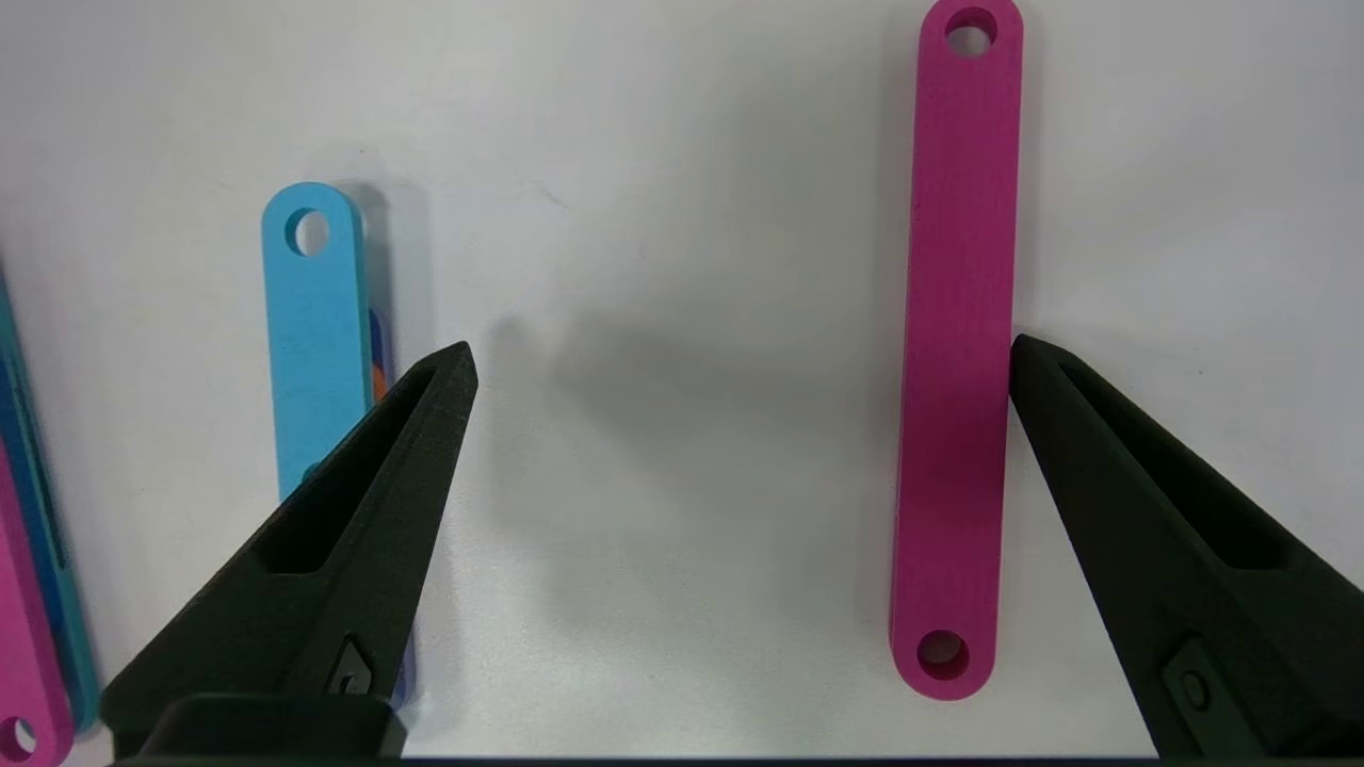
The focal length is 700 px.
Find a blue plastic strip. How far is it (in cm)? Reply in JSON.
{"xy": [16, 411], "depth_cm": 15.6}
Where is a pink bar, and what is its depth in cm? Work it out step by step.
Location: (963, 204)
Edges: (906, 346), (1008, 351)
Size in pixels = √((1008 − 906)² + (351 − 346)²) = 102 px
Actual size ≈ 1.7 cm
Depth = focal length × actual size / size in pixels = 700 × 1.7 / 102 = 11.7 cm
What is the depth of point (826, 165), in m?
0.135
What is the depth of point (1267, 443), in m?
0.123
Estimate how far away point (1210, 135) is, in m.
0.126
